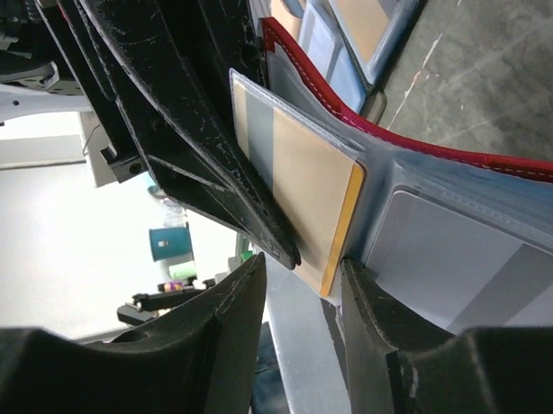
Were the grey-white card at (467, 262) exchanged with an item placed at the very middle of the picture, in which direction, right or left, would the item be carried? right
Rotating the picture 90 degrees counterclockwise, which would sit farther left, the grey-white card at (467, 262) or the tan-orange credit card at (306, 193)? the tan-orange credit card
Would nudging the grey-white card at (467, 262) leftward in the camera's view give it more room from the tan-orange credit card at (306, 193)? no
